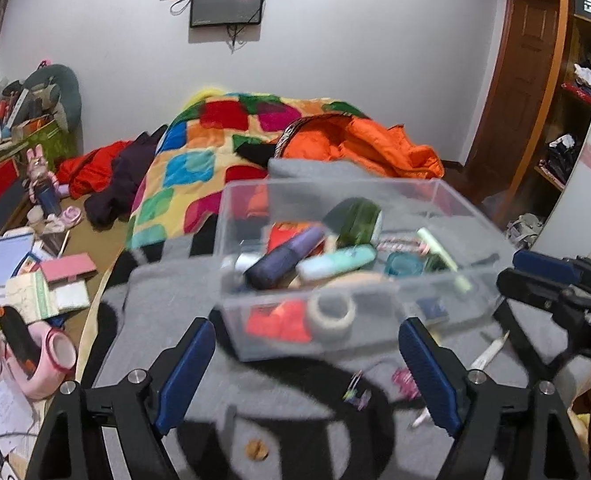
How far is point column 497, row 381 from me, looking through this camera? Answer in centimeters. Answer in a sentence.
Point column 497, row 381 lies at roughly 16.0 cm from the camera.
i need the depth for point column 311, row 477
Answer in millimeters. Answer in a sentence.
From where the picture was taken, point column 311, row 477 is about 115 mm away.
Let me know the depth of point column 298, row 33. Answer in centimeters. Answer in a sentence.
Point column 298, row 33 lies at roughly 129.6 cm from the camera.
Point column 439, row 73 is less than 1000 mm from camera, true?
No.
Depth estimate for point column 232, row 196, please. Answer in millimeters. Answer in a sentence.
Point column 232, row 196 is at a depth of 272 mm.
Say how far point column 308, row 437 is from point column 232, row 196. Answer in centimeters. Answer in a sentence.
The distance of point column 308, row 437 from point column 232, row 196 is about 22.8 cm.
